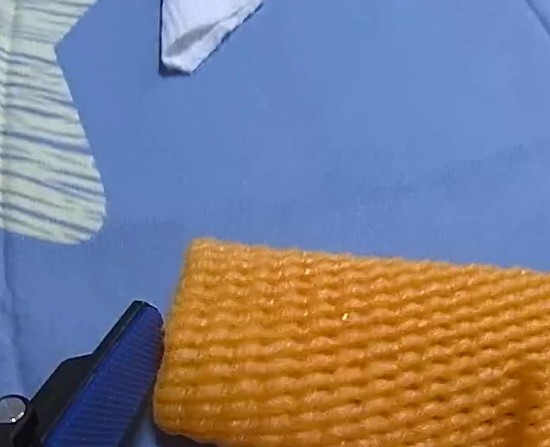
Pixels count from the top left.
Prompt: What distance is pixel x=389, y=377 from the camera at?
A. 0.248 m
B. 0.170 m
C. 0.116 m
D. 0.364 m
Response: C. 0.116 m

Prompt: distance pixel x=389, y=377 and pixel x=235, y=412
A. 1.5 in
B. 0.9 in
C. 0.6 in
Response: A. 1.5 in

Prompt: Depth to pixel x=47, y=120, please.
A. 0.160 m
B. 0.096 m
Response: A. 0.160 m

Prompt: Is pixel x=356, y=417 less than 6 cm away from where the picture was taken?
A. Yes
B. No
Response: B. No

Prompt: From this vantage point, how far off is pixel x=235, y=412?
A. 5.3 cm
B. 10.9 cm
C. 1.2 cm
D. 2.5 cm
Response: B. 10.9 cm

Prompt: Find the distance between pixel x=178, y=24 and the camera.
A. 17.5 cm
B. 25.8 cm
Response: A. 17.5 cm

